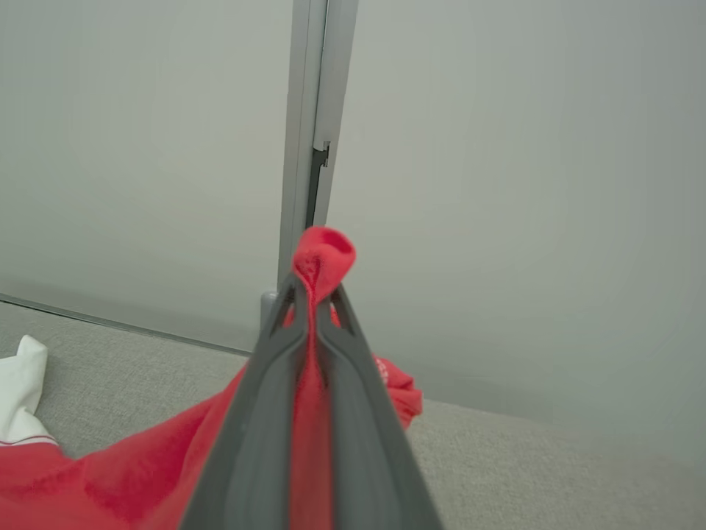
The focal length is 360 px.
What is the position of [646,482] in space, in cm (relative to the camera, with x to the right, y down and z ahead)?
(24.7, 18.3, 31.5)

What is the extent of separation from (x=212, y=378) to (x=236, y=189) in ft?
0.902

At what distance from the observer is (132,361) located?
308 mm

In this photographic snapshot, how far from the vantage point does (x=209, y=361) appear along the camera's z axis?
33.2 cm

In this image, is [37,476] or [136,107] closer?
[37,476]

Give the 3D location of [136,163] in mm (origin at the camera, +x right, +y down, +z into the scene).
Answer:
(-307, -145, 477)

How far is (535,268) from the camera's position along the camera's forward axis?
51.0cm

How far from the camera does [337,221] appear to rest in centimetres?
50.2

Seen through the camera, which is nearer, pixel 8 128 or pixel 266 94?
pixel 266 94

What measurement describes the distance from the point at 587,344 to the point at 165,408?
1.910 feet

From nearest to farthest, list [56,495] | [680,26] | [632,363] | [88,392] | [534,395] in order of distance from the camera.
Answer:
[56,495] < [88,392] < [680,26] < [632,363] < [534,395]

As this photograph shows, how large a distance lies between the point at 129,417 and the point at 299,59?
39.5cm

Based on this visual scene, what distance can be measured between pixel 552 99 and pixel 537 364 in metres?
0.400

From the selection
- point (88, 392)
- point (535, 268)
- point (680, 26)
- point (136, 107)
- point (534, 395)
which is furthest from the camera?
point (534, 395)

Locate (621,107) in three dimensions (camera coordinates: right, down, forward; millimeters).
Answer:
(285, -168, 397)

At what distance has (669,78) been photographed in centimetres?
37.8

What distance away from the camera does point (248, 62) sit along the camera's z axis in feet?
1.321

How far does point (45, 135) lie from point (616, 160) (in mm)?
746

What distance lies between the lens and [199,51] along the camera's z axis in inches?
15.70

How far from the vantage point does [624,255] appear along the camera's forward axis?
0.487 meters

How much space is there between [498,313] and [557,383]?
18.2 cm

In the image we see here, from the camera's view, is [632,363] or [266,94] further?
[632,363]

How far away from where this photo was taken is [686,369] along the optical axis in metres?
0.568
